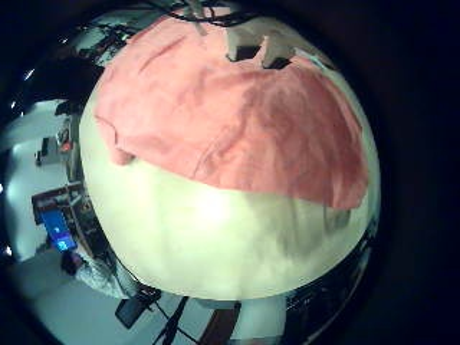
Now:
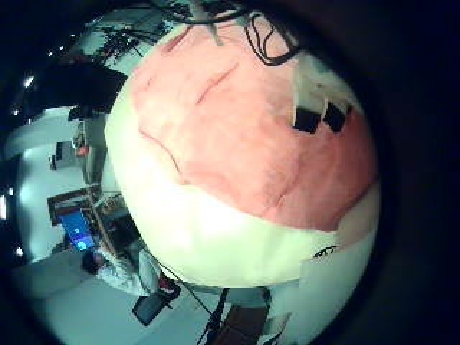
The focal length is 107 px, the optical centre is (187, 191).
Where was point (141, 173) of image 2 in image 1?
[100, 161]
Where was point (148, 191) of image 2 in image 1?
[105, 181]
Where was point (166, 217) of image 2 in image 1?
[119, 210]
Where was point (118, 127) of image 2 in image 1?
[89, 117]
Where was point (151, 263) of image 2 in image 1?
hidden
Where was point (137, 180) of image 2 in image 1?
[97, 170]
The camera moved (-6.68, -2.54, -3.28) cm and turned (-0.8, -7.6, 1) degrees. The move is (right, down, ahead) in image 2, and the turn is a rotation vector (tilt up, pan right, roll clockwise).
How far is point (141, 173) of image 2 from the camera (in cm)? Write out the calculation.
Match in image 1: (100, 161)
Lens distortion: too large to triangulate
Estimated depth ≈ 28.5 cm
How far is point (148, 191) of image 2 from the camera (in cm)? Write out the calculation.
Match in image 1: (105, 181)
Lens distortion: too large to triangulate
Estimated depth ≈ 28.5 cm
